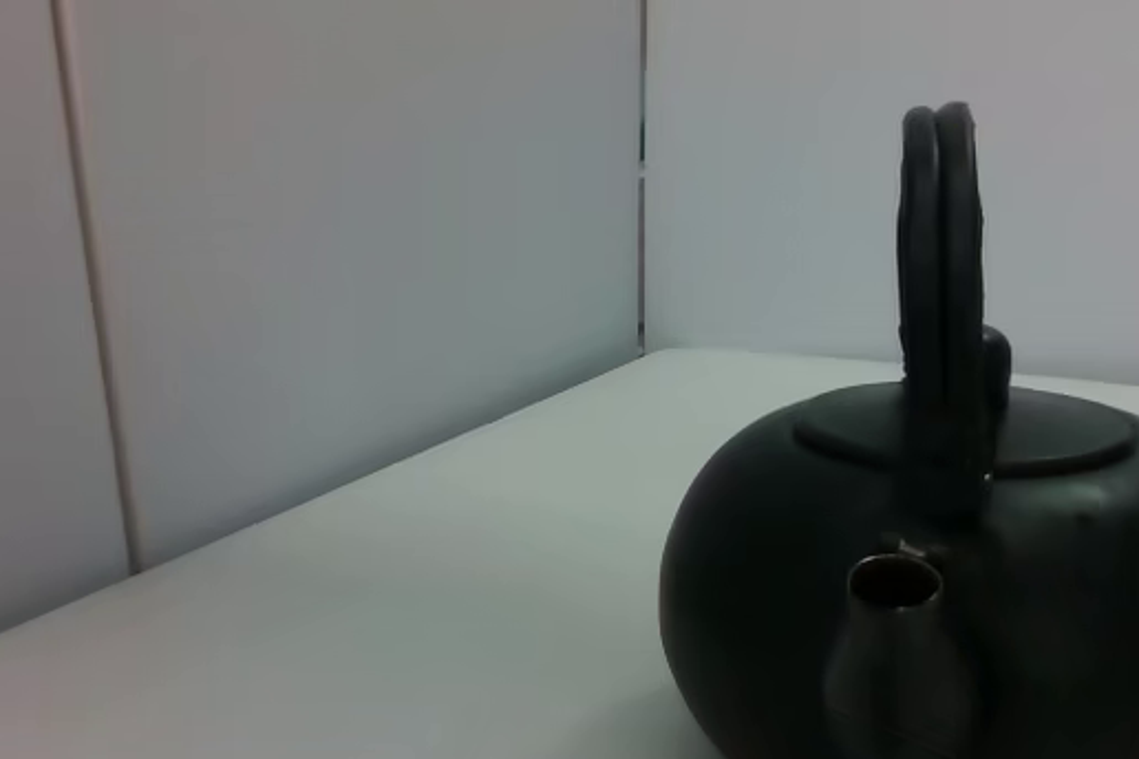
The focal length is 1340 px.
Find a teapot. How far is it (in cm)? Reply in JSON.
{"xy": [981, 665], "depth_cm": 25.2}
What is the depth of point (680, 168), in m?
0.76
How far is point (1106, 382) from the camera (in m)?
0.69
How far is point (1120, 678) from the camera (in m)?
0.26
